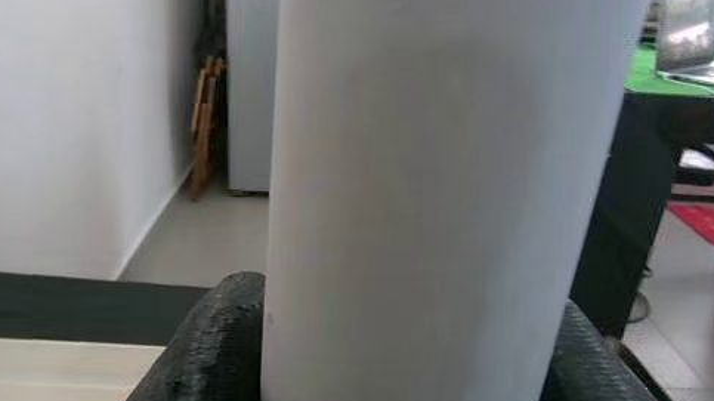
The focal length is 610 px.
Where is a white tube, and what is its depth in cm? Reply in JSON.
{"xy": [466, 0], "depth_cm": 5.3}
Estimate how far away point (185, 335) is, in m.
0.073
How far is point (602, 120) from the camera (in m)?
0.057
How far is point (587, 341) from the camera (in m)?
0.071
